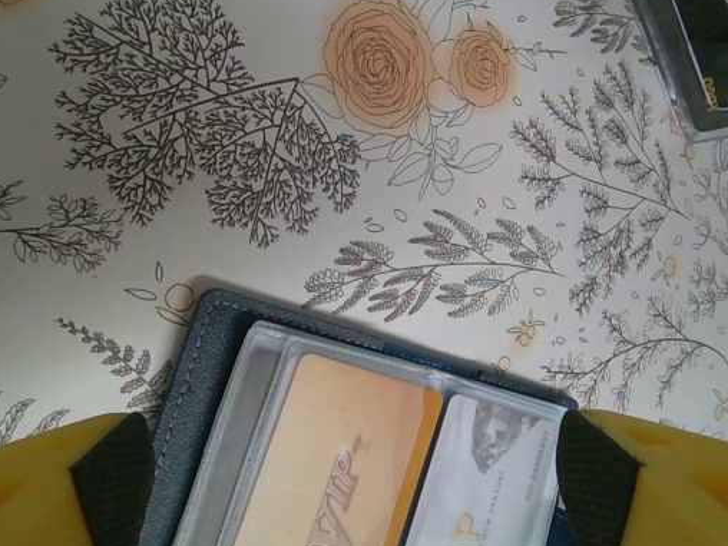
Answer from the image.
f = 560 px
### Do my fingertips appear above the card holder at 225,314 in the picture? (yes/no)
No.

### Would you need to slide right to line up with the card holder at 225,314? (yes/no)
No.

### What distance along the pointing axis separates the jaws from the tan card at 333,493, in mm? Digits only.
38

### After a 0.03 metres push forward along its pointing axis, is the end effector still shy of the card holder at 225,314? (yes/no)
Yes.

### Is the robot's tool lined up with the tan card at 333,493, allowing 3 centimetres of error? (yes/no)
No.

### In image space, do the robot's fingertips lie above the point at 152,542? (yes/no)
Yes.

